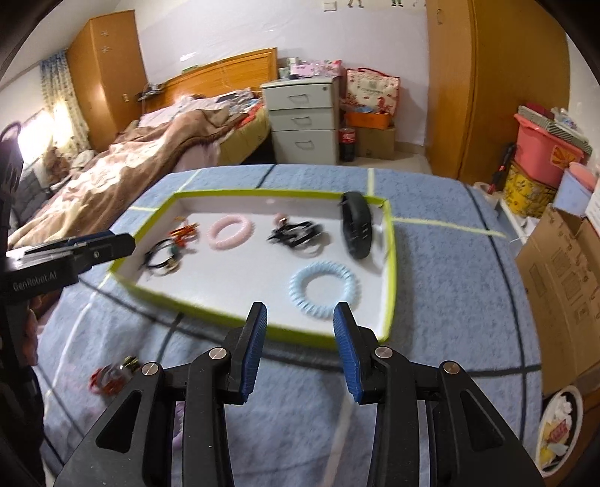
Operator: From this vantage point, how far off is the blue quilted tabletop seen at 450,262?
Robot: That's 192 millimeters.
Operator: depth check: the point at 244,369 beyond the small red ornament seen at 185,231? Return a boolean.
Robot: false
Operator: From the camera's point of view, is the small pink bead seen at 280,217 or the point at 386,181 farther away?
Robot: That would be the point at 386,181.
Operator: Identify whichever of the point at 477,174 and the point at 429,167 lies farther from the camera.
Robot: The point at 429,167, I'd say.
Operator: Tell me the distance from the camera to the point at 461,270.
Robot: Around 183 millimeters.
Operator: Which of the point at 431,97 and the point at 216,274 is at the greater distance from the camera?
Robot: My answer is the point at 431,97.
